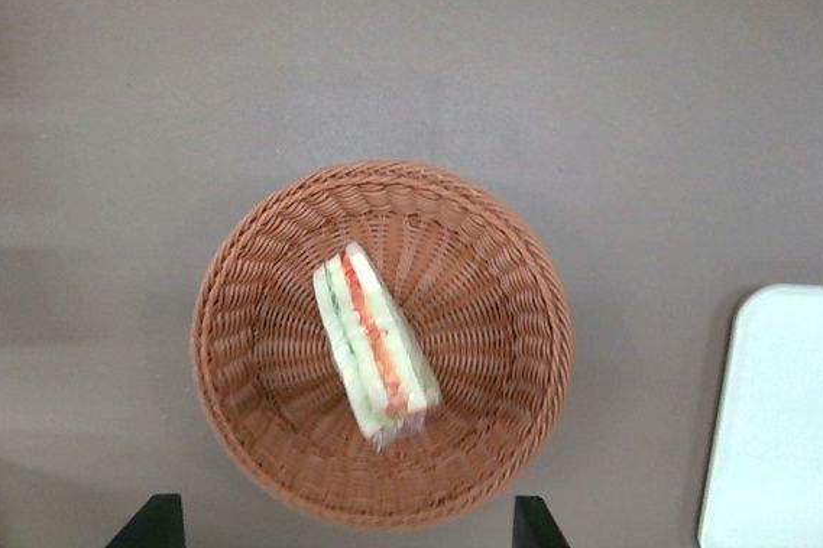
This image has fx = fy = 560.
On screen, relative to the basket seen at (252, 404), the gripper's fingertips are lower.
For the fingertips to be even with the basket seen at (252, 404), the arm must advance 304 mm.
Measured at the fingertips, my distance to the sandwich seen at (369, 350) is 225 mm.
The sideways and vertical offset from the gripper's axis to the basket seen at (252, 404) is 106 mm left and 66 mm down.
